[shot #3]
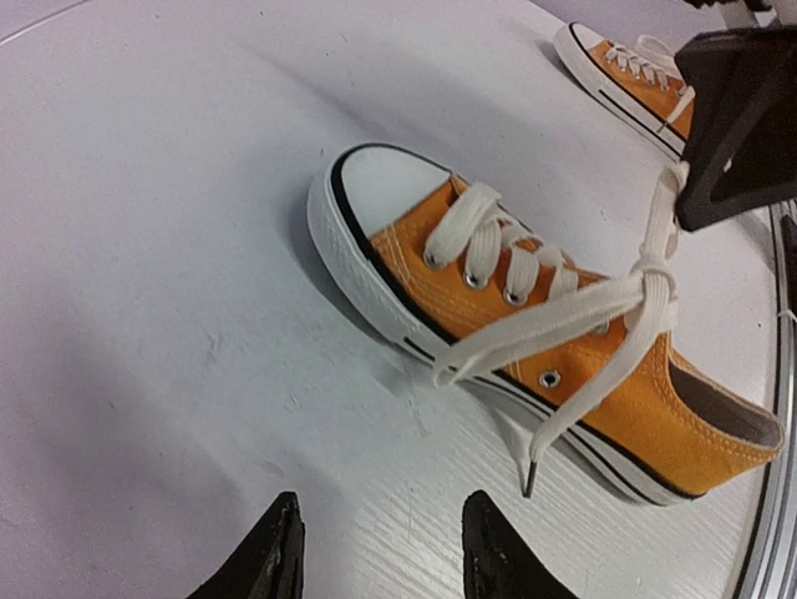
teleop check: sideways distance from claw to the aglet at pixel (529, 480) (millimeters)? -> 63 to the right
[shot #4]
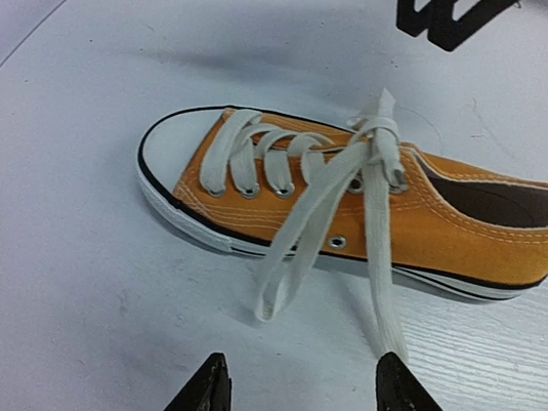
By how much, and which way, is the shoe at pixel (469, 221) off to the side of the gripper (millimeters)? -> 70 to the right
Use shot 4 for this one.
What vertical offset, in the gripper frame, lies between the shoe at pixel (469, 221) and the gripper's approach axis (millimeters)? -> 14 up
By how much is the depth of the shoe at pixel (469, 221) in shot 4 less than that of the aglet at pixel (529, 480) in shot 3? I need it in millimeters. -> 29
